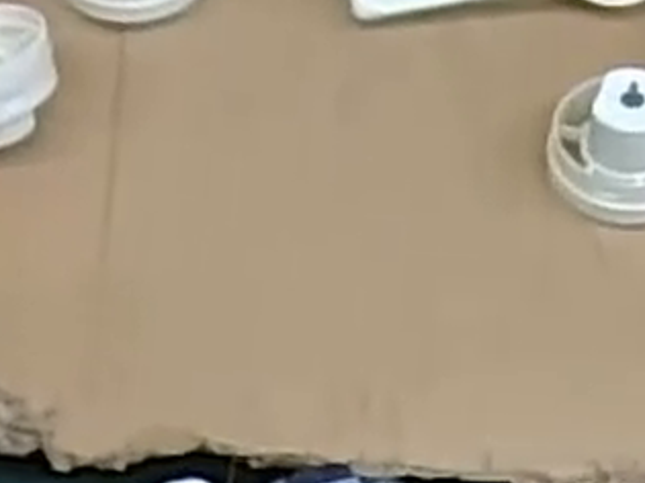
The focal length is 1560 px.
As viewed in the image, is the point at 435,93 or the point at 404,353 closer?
the point at 404,353

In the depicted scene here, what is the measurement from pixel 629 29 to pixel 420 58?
2.33 inches

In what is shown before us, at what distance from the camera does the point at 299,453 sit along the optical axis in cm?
35.1

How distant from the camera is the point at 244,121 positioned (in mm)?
412

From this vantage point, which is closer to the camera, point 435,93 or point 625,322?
point 625,322

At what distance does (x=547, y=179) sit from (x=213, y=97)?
0.09 m

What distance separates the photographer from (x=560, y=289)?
1.243 feet

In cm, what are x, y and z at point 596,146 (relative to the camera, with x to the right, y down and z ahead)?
(6.8, -2.4, 38.4)

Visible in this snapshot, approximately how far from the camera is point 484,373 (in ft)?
1.20

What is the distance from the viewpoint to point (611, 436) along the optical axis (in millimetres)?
355

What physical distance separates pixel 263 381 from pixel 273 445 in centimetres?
1.7

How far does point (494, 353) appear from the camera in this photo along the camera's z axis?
368 millimetres

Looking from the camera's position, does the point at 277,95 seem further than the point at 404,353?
Yes

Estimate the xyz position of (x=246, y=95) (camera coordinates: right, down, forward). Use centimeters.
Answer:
(-1.9, -3.8, 41.7)

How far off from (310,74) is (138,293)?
3.08 inches

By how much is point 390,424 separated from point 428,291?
1.53 inches

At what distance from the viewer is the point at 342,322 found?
1.230ft

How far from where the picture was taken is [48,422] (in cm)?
36.0

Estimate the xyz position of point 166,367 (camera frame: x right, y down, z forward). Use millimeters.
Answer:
(-35, 29, 369)

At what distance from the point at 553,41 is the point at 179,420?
0.15 meters

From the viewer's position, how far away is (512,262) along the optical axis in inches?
15.12
